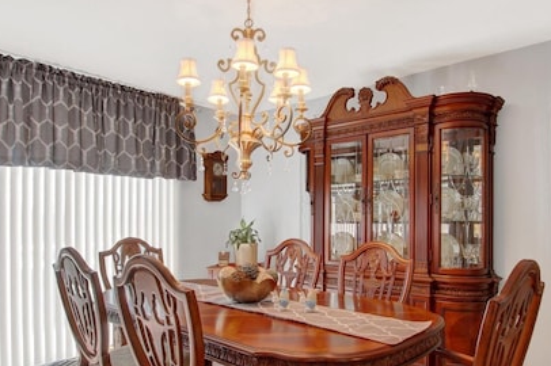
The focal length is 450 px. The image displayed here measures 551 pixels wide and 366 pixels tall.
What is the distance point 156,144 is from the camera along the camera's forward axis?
14.1 ft

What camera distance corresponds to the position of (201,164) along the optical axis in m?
4.71

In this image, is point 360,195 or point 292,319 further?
point 360,195

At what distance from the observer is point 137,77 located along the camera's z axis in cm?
396

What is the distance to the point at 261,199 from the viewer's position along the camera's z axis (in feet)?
16.5

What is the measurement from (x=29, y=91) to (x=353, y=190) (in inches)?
105

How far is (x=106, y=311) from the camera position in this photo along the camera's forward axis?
2.05 metres

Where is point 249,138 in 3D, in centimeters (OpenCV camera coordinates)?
(-14, -23, 243)

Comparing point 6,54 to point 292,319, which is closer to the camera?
point 292,319

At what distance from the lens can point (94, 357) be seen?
203 centimetres

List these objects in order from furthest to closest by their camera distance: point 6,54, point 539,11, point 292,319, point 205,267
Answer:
point 205,267 → point 6,54 → point 539,11 → point 292,319

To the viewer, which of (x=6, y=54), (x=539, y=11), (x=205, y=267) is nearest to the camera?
(x=539, y=11)

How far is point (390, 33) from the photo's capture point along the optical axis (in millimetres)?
3054

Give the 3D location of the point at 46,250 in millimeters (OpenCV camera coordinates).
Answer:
(-1868, 554, 3637)

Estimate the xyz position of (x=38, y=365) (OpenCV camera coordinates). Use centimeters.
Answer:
(-191, 147, 350)

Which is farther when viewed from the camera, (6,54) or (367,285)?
(6,54)

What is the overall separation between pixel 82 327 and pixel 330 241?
89.4 inches

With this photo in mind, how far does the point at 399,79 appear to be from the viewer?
3896 mm

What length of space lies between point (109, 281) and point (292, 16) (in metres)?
2.13

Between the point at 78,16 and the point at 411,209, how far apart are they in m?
2.59

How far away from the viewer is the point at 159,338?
157cm

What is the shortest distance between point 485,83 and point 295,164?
195 centimetres

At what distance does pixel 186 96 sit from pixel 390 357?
1551 millimetres
